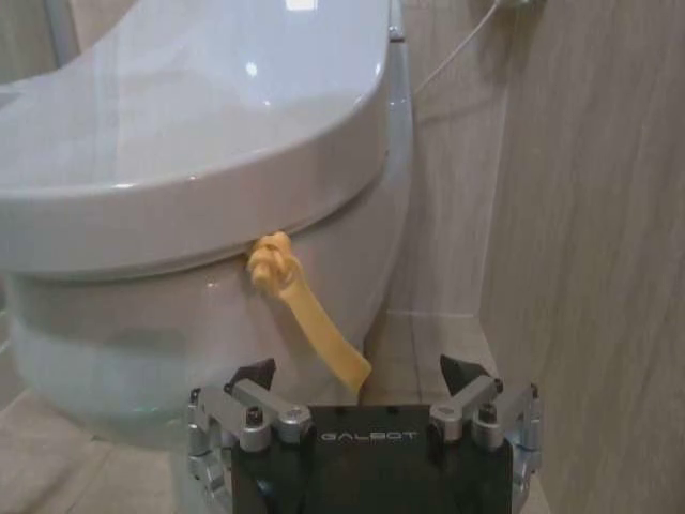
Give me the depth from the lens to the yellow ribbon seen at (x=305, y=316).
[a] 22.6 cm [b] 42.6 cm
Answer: a
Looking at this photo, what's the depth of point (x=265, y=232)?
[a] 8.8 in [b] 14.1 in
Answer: a
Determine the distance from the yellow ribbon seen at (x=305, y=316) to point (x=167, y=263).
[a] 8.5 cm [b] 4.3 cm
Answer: a
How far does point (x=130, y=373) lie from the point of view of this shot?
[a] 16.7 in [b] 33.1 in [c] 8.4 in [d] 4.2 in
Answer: c
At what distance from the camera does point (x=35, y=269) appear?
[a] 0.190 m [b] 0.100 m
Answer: a
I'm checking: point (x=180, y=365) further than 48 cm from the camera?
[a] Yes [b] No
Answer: b
